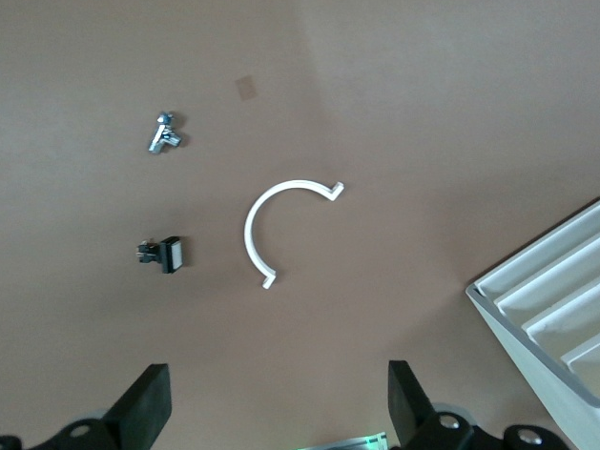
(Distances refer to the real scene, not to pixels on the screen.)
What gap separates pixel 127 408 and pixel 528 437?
11.6cm

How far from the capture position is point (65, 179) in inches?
21.45

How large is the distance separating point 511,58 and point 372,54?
0.657 ft

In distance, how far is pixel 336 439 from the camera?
67.5 centimetres

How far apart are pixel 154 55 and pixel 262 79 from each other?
15.1cm

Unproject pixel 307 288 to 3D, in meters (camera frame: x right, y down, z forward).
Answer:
(0.013, 0.103, 0.598)

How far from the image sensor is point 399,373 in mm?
136

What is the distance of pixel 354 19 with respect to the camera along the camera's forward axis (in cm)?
50.3

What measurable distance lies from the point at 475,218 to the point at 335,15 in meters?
0.36

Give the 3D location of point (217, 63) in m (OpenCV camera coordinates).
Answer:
(-0.113, -0.223, 0.512)

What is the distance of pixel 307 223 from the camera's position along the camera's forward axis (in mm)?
572

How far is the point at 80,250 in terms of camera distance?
22.51 inches

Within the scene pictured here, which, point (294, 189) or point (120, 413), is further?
point (294, 189)

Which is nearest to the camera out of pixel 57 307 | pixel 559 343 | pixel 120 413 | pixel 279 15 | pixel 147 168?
pixel 120 413

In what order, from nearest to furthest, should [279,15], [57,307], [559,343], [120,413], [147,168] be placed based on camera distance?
[120,413]
[559,343]
[279,15]
[147,168]
[57,307]

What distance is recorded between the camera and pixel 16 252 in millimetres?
569

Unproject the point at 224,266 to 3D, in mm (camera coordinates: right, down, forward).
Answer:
(-119, 66, 585)

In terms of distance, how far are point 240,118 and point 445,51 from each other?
304 mm

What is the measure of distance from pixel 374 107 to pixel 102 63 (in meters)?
0.38

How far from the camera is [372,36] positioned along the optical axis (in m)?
0.51

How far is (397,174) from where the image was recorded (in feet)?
1.83

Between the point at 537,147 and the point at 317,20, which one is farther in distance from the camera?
the point at 537,147

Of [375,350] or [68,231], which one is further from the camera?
[375,350]
